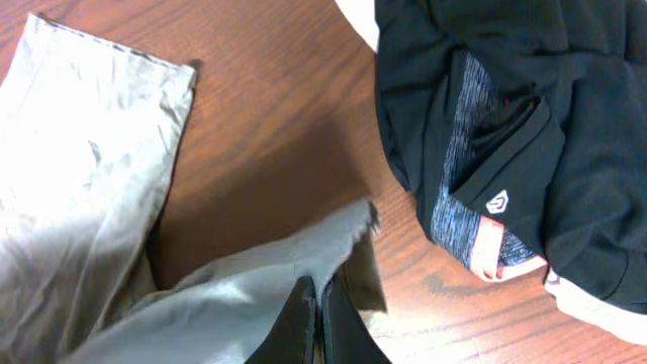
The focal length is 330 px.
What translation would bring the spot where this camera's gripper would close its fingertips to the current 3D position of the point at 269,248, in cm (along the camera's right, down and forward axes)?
(-5.0, 3.1, 22.6)

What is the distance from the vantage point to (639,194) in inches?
8.86

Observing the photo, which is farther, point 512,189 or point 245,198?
point 245,198

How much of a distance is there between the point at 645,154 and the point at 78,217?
0.522m

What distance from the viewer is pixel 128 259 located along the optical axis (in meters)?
0.351

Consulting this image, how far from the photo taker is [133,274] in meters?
0.349

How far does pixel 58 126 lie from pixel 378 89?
1.210ft

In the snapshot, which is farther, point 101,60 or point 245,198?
point 101,60

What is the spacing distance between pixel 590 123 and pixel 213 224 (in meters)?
0.338

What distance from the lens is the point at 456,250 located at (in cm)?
26.8

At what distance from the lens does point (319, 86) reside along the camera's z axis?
339mm

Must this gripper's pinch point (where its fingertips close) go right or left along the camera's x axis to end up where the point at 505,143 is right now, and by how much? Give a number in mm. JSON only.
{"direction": "right", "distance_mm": 135}

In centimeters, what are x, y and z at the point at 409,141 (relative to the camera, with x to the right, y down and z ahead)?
(7.7, -3.4, 28.3)

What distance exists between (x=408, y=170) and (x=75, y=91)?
388 millimetres

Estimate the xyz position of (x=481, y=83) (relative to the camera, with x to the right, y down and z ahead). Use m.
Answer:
(0.135, -0.082, 0.274)

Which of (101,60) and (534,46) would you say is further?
(101,60)

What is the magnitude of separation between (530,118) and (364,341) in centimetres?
23.4

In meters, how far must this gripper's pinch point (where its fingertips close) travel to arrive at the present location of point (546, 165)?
0.227

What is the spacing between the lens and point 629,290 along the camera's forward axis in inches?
9.80

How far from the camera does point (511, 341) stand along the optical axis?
0.296 metres

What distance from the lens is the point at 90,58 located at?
380 mm

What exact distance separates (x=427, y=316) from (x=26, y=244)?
17.53 inches

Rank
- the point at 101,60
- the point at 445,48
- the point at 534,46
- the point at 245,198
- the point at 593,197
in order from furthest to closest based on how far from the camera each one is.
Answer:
the point at 101,60 → the point at 245,198 → the point at 445,48 → the point at 534,46 → the point at 593,197

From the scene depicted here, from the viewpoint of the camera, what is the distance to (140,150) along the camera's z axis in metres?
0.362

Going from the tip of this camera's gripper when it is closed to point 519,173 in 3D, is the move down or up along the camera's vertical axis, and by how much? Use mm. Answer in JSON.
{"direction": "up", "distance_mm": 40}

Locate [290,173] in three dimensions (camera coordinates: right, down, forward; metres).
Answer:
(-0.030, -0.007, 0.336)

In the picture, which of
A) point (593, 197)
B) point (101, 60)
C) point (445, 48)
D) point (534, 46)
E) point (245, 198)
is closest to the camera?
point (593, 197)
